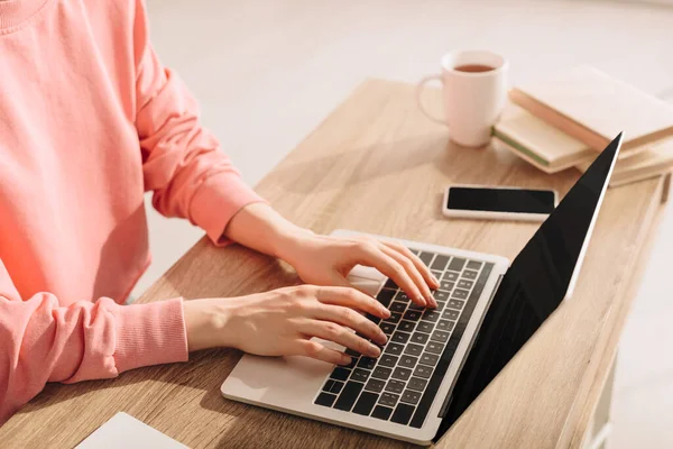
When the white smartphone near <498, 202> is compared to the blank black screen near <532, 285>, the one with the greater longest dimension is the blank black screen.
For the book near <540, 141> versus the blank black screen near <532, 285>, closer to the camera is the blank black screen.
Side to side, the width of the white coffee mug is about eleven centimetres.
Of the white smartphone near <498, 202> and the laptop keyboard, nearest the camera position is the laptop keyboard.
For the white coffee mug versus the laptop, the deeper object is the white coffee mug.
